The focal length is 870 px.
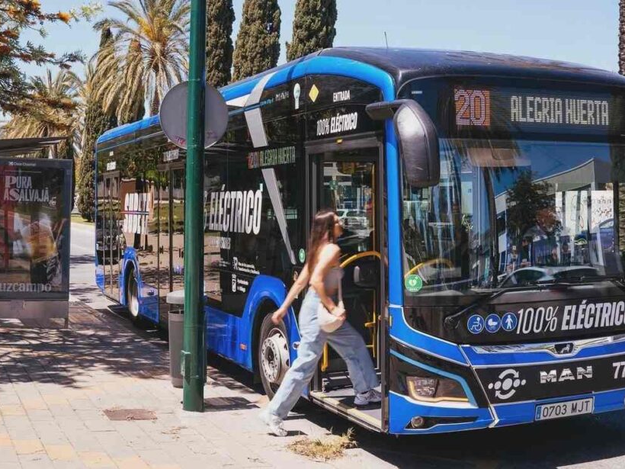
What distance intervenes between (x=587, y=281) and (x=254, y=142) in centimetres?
357

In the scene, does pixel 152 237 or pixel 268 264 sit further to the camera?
pixel 152 237

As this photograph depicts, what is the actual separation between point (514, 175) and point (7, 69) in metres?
8.30

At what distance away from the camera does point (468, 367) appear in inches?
230

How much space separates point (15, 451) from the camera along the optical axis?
6334mm

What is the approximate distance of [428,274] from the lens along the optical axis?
231 inches

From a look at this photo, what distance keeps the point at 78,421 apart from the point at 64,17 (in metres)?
6.17

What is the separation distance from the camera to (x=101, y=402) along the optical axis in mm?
8096

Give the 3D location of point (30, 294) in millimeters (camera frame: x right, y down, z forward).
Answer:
(-3885, 829, 12043)

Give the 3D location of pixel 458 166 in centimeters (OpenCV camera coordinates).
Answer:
(100, -46, 592)

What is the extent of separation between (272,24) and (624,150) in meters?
33.5

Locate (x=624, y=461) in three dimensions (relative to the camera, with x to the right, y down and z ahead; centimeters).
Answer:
(227, 166, 631)

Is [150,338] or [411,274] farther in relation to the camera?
[150,338]

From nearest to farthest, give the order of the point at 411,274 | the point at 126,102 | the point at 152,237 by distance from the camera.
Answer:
the point at 411,274, the point at 152,237, the point at 126,102

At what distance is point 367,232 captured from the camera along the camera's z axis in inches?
275

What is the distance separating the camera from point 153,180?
1185cm

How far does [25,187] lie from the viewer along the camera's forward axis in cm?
1210

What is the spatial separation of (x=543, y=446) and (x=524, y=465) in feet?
1.84

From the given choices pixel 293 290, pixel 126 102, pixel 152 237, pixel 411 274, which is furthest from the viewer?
pixel 126 102

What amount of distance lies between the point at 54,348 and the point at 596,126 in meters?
7.39

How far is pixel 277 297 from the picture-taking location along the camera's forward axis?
304 inches

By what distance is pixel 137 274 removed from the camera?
1299 centimetres

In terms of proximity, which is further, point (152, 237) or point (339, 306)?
point (152, 237)
